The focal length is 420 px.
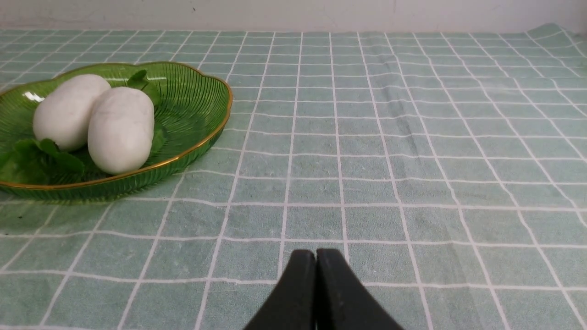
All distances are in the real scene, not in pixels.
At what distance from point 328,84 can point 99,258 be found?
1.170ft

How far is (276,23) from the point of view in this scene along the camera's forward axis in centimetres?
73.0

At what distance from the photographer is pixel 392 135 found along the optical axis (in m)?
0.441

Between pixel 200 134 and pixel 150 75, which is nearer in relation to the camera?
pixel 200 134

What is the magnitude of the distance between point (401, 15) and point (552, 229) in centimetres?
49.8

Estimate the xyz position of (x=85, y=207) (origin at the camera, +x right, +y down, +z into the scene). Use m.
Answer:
(-0.179, 0.029, 0.345)

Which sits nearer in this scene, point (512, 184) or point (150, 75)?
point (512, 184)

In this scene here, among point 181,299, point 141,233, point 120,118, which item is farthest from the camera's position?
point 120,118

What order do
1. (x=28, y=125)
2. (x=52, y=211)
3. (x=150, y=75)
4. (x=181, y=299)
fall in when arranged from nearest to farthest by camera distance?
(x=181, y=299) → (x=52, y=211) → (x=28, y=125) → (x=150, y=75)

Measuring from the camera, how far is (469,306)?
26.9cm

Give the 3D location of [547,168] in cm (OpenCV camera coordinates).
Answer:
(22.7, -0.4, 38.8)

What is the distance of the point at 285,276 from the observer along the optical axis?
0.320 ft

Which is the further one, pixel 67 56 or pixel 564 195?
pixel 67 56

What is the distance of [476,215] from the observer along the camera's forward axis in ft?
1.109

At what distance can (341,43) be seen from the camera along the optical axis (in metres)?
0.680

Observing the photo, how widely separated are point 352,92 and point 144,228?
12.33 inches

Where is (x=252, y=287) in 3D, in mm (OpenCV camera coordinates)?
(-34, 78, 281)

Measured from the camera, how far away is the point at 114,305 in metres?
0.269

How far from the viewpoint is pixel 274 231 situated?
0.325m

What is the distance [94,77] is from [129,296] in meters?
0.281

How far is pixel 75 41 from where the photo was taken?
2.259ft

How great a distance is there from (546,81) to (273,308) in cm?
58.1

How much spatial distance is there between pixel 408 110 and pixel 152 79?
307 millimetres
